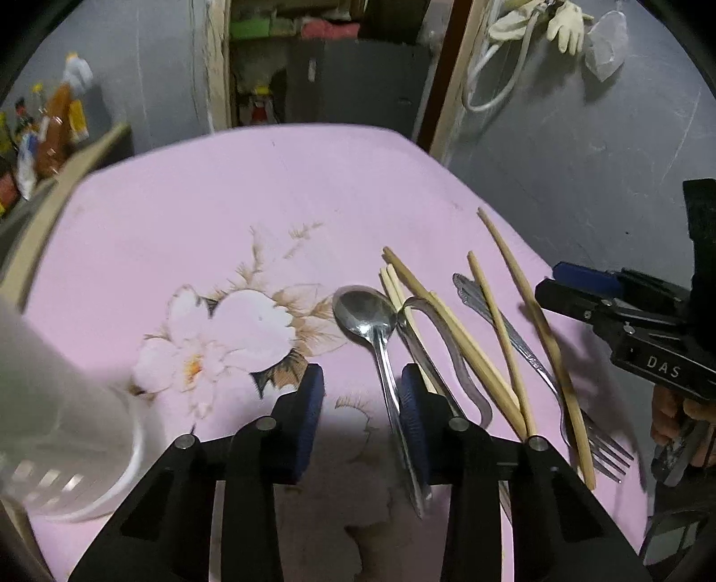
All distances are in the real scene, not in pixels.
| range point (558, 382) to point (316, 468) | 6.0 inches |
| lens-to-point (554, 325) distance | 6.5 inches |
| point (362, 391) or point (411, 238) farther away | point (411, 238) |
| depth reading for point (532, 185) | 26.0 inches |
